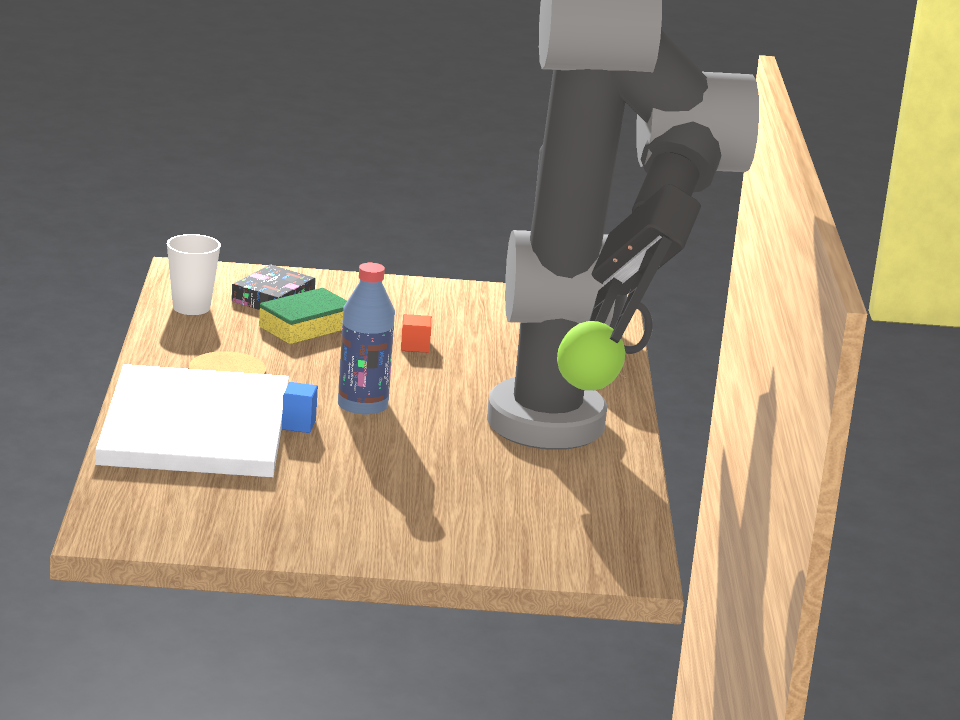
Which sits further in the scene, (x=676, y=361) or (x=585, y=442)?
(x=676, y=361)

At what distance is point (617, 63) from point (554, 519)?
50.9 cm

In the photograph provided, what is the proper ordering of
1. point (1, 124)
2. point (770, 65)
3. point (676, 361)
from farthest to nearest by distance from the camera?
point (1, 124), point (676, 361), point (770, 65)

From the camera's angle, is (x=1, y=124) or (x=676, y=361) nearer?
(x=676, y=361)

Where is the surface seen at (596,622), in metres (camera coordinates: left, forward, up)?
(-0.187, 3.875, -0.421)

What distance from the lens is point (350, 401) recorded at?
288.7 centimetres

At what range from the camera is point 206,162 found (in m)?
5.680

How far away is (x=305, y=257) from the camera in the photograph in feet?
17.027

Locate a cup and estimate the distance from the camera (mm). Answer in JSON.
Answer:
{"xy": [192, 272], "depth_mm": 3086}

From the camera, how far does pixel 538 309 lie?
9.138 ft

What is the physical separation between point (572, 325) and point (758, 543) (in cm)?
34.6

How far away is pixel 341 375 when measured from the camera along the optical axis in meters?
2.888

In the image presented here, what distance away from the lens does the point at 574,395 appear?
2855 mm

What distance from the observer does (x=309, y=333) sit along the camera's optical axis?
3071mm

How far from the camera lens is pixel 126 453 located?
2708 mm

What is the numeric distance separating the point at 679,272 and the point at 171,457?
270.4 centimetres

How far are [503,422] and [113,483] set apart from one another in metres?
0.471

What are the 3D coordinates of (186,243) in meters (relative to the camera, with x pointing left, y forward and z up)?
(0.380, 3.132, 0.151)
